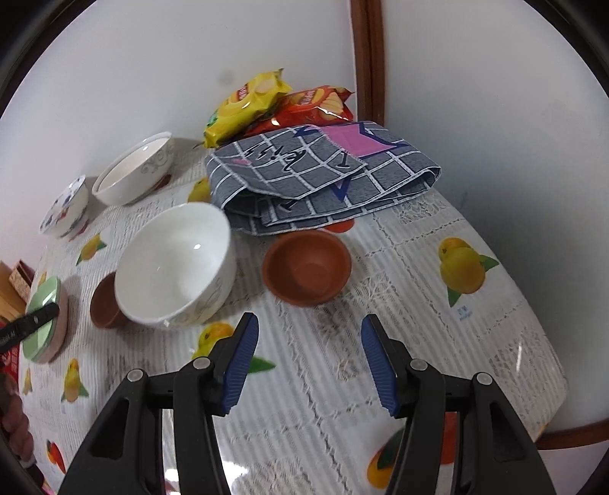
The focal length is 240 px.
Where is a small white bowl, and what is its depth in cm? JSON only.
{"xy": [132, 176], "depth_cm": 27.5}
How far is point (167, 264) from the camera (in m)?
0.210
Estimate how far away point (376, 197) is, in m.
0.229
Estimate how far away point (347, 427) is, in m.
0.133
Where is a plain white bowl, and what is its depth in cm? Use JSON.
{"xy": [176, 270], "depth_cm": 21.7}
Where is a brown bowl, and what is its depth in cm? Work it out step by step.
Pixel: (307, 265)
Opposite edges: (262, 268), (351, 268)
Apparent span = 351 - 262 = 89 px
Real span: about 7.0 cm
Distance = focal length * real span / apparent span = 240 * 7.0 / 89 = 18.9 cm
